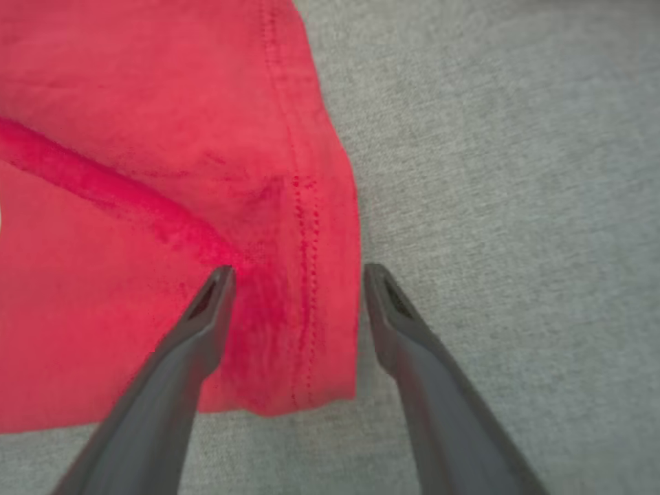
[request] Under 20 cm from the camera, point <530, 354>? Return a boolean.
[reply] True
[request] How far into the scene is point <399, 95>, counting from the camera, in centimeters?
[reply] 12.3 cm.
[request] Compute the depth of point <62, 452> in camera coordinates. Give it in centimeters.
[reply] 11.2 cm.
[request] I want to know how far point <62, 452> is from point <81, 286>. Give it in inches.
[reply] 2.5 in.
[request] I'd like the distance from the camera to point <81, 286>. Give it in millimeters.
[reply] 110 mm.
